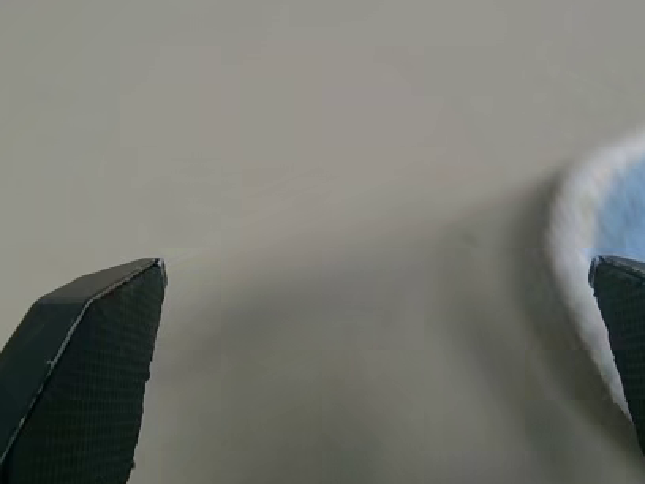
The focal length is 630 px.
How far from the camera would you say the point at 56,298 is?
77mm

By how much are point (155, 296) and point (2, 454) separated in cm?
4.6

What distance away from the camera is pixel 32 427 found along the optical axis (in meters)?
0.061

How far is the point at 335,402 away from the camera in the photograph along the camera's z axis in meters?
0.137

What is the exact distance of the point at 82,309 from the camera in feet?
0.241

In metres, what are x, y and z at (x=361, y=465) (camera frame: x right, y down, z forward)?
(0.008, 0.045, 0.126)

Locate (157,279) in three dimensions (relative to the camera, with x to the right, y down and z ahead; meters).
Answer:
(-0.027, 0.006, 0.103)

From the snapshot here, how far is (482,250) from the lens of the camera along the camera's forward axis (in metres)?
0.160

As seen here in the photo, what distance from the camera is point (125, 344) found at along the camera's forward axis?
8.7 cm

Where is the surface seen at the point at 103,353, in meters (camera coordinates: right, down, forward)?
(-0.027, 0.014, 0.078)

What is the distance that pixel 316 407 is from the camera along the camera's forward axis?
13.6 cm

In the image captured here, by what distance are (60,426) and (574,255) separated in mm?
120

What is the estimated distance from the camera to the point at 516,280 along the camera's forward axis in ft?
0.504

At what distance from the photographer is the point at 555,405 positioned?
0.130 meters
